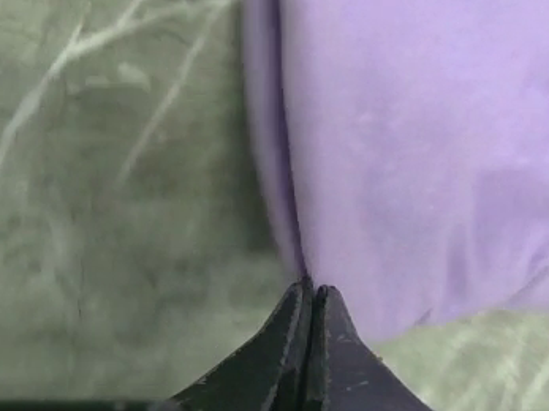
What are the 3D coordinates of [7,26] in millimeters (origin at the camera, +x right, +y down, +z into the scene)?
(-64, -43, 158)

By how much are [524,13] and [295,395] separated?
8.06 inches

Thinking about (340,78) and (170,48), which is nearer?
(170,48)

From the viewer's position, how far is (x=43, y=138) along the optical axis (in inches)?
6.62

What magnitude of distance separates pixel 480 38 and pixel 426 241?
0.257 feet

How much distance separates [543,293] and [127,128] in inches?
7.50

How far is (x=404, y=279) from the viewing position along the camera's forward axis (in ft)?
0.740

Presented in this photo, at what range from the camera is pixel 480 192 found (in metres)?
0.236

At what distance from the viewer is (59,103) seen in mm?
168

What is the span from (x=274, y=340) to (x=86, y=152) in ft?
0.306

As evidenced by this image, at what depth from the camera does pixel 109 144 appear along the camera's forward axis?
0.580 ft

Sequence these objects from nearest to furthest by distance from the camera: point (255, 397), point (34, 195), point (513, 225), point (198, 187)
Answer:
point (255, 397) → point (34, 195) → point (198, 187) → point (513, 225)

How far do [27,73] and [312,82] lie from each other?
0.080 m

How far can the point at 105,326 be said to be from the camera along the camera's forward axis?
189mm

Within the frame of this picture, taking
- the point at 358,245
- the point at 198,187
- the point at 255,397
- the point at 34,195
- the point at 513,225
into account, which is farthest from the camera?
the point at 513,225

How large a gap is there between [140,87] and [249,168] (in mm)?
43

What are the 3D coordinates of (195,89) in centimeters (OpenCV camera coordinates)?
(-2.3, -3.4, 18.5)

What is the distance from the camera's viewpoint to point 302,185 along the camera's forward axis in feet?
0.654

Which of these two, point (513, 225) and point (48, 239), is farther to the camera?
point (513, 225)

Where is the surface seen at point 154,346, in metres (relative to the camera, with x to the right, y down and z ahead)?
(-0.038, 0.045, 0.199)

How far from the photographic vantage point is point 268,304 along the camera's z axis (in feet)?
0.712

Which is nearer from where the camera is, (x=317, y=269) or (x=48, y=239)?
(x=48, y=239)

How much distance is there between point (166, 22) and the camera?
17.6 centimetres
